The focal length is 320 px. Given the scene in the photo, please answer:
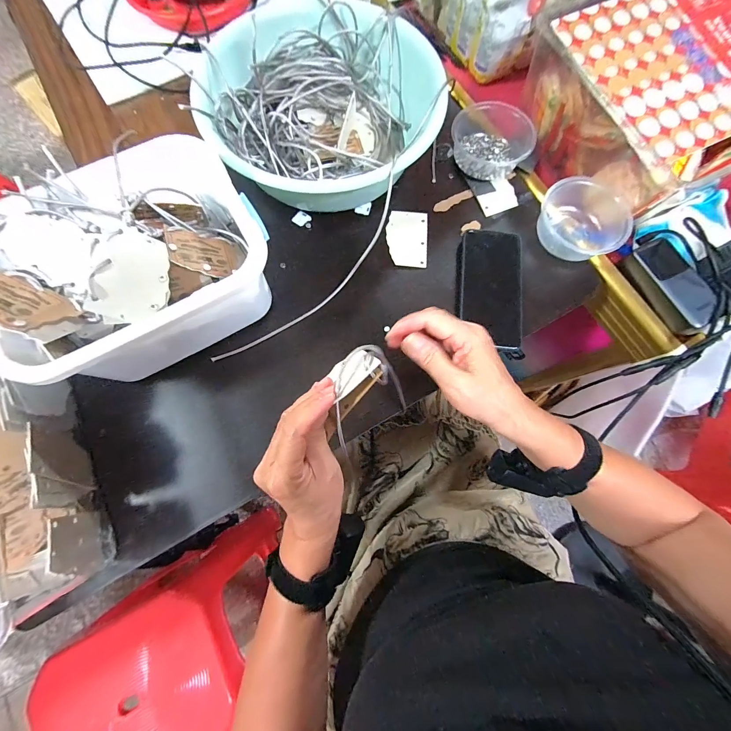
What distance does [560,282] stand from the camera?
16.73 inches

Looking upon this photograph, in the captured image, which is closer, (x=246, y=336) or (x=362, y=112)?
(x=246, y=336)

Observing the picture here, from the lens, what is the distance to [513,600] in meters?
0.254

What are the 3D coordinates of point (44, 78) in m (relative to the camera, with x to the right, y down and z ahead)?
(-0.559, -0.501, 0.555)

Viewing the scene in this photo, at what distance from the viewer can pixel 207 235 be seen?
363mm

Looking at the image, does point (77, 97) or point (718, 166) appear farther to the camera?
point (77, 97)

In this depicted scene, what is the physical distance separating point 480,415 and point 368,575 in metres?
0.291

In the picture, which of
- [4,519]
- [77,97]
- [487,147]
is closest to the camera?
[4,519]

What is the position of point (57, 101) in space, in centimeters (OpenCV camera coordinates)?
(-52.9, -45.3, 54.7)

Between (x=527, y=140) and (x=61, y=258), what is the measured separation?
57.4 centimetres

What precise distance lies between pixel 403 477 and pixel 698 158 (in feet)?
1.875

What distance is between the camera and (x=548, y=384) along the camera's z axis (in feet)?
2.468

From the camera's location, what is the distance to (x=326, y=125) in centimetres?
46.0

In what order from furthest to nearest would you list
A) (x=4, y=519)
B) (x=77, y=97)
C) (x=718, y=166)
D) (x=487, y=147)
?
(x=77, y=97)
(x=487, y=147)
(x=718, y=166)
(x=4, y=519)

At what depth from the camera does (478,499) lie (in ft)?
1.637

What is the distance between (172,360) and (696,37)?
76.5cm

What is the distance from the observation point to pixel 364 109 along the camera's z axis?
0.465 metres

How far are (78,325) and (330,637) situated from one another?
450 millimetres

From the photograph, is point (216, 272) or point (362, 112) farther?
point (362, 112)

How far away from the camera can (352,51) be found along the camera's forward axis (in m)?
0.450

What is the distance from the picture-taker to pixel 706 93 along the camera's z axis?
1.269 feet

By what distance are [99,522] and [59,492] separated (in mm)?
63

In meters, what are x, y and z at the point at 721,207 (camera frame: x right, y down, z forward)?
(0.561, -0.249, 0.502)
